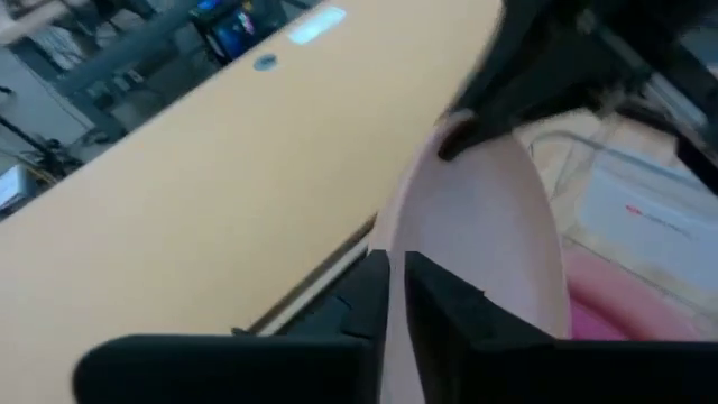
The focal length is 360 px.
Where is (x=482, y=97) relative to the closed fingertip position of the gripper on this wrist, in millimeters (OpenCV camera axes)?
(49, -72, 68)

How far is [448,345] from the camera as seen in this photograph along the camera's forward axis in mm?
67

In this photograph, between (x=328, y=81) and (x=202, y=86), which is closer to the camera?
(x=328, y=81)

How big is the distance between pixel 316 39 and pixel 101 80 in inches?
66.57

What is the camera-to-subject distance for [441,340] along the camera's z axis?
0.231 feet

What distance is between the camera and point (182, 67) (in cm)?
238.6

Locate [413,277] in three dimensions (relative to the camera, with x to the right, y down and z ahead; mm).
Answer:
(12, 18, 89)

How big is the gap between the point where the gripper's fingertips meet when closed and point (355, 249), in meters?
0.518

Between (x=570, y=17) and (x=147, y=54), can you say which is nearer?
(x=570, y=17)

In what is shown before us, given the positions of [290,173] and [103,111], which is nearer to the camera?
[290,173]

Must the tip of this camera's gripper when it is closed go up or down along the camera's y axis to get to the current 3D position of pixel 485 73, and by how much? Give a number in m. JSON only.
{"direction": "up", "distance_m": 0.084}

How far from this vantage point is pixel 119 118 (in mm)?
2303

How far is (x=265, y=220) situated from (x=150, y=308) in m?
0.259

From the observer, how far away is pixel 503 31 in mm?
173

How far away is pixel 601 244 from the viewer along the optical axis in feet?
1.721

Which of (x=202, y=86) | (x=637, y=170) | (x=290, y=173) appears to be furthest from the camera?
(x=202, y=86)

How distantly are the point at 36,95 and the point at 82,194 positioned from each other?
9.514ft

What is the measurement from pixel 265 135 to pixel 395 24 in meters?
0.496

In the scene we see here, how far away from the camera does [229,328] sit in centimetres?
60.1

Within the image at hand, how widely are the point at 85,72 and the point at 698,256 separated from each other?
103.20 inches

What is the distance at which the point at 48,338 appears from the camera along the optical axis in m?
0.678

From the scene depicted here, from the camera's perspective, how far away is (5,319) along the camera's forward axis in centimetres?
73.2

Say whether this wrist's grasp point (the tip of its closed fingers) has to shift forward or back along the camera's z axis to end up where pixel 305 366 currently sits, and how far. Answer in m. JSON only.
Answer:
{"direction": "back", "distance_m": 0.075}

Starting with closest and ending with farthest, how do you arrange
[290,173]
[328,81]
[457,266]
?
1. [457,266]
2. [290,173]
3. [328,81]

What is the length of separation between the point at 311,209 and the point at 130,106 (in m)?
2.230

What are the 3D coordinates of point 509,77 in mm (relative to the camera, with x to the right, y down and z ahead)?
(70, -60, 171)

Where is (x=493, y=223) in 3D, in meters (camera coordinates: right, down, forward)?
(0.080, 0.011, 0.222)
